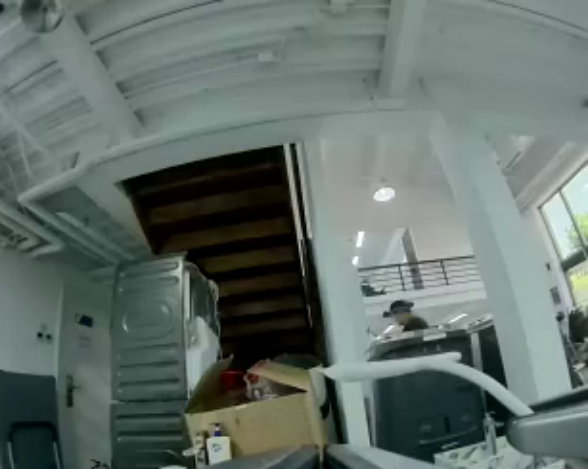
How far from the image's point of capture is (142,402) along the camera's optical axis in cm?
127.4

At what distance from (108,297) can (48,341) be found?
3.679 ft

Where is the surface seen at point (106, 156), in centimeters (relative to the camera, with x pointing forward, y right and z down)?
(177.4, -122.6, -55.7)

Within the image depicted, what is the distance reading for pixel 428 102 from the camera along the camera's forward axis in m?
1.752

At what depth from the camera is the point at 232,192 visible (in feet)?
7.685

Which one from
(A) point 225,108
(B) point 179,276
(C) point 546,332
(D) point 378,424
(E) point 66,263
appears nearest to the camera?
(C) point 546,332

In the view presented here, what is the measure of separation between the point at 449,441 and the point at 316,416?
2.375 feet

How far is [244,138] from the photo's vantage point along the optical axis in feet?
6.115

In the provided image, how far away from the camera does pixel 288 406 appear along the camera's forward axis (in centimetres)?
96.6

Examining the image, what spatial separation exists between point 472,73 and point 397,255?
3.645 meters

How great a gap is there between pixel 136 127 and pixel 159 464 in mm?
2038

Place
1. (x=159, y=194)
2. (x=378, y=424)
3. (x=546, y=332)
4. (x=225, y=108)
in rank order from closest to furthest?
1. (x=546, y=332)
2. (x=378, y=424)
3. (x=225, y=108)
4. (x=159, y=194)

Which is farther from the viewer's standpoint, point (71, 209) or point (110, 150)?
point (71, 209)

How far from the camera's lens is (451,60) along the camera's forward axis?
165.8 centimetres

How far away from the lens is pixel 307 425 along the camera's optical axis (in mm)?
937

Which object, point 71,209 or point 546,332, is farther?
point 71,209

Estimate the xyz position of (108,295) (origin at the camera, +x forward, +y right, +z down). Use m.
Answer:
(3.381, -2.426, 0.704)

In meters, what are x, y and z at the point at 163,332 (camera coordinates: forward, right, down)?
(1.457, -0.724, 0.511)

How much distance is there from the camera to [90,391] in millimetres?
2546

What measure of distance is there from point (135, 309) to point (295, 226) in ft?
4.417

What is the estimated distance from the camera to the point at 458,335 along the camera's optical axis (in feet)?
4.302

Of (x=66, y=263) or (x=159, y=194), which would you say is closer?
(x=159, y=194)

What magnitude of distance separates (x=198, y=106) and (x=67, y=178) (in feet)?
3.340
